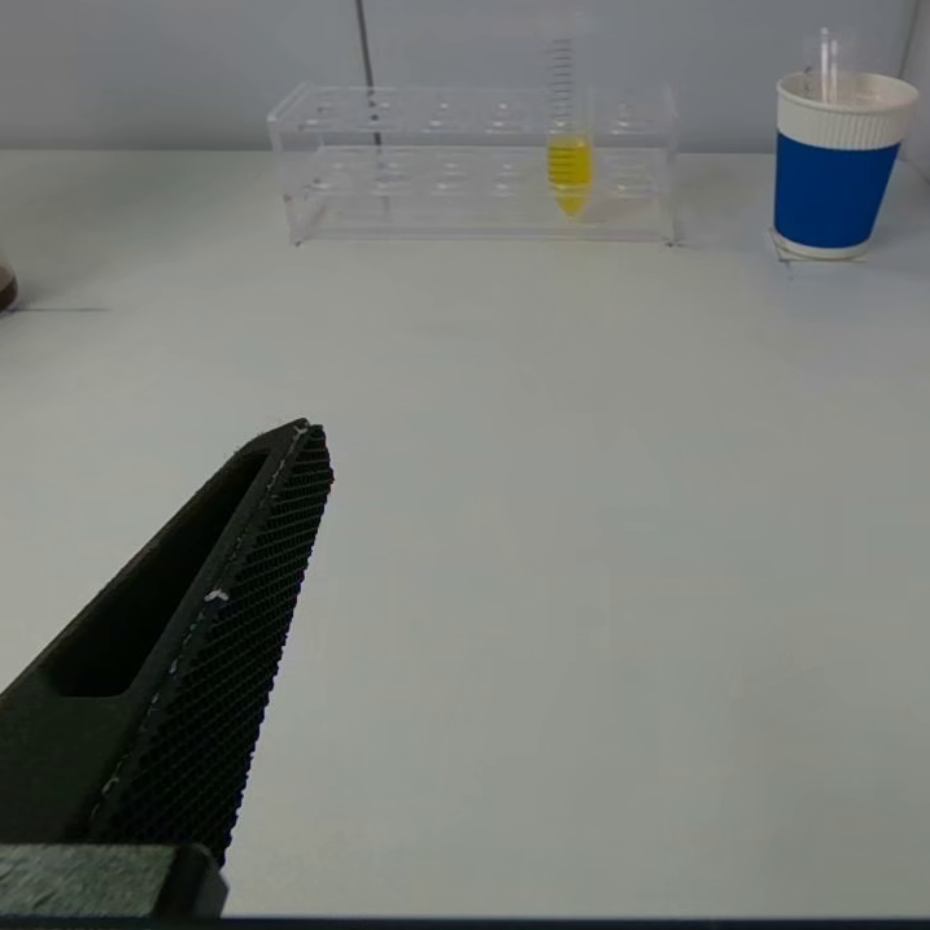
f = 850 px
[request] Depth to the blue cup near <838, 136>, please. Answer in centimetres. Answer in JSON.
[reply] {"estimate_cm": 45.3}
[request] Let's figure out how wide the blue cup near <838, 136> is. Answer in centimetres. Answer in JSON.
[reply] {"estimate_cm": 6.3}
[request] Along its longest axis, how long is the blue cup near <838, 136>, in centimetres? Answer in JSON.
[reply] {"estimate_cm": 10.6}
